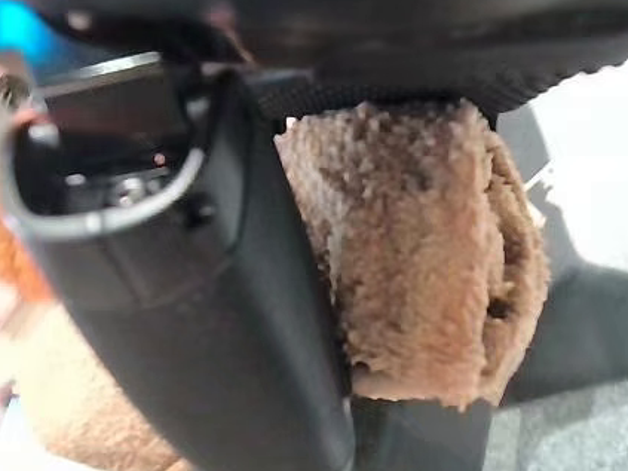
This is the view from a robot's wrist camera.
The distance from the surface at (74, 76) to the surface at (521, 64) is 47 mm.
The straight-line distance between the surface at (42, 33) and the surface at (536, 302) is 132 mm.
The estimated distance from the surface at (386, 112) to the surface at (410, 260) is 24 mm.
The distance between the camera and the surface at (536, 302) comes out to 80 mm.
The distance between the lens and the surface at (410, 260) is 73 mm.
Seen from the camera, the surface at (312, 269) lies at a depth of 70 mm.
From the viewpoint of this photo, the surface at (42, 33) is 120 mm away.
